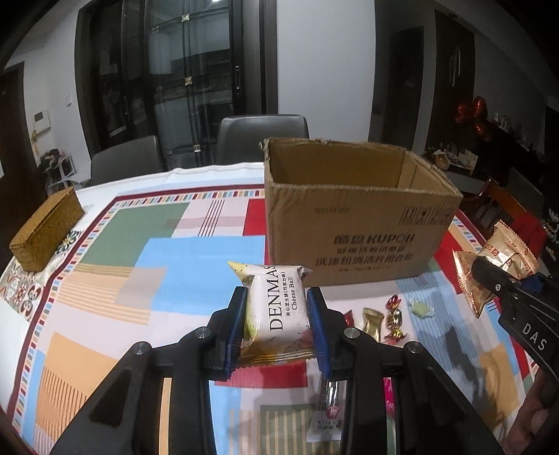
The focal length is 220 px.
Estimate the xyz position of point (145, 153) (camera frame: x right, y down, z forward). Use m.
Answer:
(-0.493, -0.316, 0.650)

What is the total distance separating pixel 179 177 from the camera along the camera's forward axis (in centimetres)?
56.2

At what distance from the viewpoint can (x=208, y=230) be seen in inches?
14.51

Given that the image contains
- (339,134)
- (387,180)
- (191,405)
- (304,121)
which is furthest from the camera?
(339,134)

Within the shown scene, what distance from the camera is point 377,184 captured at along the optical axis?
32.7 cm

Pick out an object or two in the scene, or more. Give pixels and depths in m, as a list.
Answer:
- patterned table [196, 252]: 0.327 m
- white cheese ball packet [280, 310]: 0.093 m

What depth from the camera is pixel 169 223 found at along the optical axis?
1.285ft

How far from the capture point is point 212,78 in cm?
105.1

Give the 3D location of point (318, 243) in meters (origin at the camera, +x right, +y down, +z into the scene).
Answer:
(0.043, 0.006, 0.217)

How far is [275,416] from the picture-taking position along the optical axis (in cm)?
15.3

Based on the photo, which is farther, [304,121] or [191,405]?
[304,121]

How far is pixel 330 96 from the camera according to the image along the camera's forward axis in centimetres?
104.5

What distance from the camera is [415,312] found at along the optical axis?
0.748 ft

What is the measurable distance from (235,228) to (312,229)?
20.1 centimetres

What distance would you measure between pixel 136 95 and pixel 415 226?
180.3 cm

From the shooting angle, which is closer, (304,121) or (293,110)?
(304,121)

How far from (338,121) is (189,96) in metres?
0.987

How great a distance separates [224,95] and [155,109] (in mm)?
516
